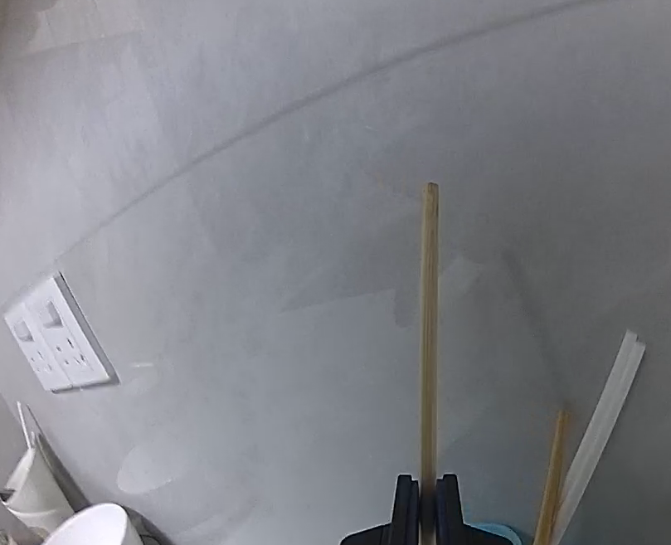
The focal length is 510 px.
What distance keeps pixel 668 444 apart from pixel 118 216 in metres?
0.281

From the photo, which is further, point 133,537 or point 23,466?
point 23,466

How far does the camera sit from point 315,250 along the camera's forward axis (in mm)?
201

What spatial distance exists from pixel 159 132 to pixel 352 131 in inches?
3.91

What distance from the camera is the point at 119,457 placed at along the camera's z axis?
1.385 feet

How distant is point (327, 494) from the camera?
27.5 centimetres

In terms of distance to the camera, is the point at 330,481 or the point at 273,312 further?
the point at 330,481

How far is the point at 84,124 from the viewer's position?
24.6cm

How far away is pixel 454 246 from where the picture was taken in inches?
6.67

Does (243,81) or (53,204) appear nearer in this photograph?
(243,81)

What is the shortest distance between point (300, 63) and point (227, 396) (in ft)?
0.603

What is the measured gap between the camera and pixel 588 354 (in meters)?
0.158

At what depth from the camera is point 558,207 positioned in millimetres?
144

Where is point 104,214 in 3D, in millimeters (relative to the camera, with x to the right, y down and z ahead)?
(-130, -37, 266)

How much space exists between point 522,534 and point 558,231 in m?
0.153

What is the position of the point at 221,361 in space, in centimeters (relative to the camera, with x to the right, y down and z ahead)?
(-6.2, 4.5, 26.6)

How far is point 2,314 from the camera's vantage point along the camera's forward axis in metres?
0.429
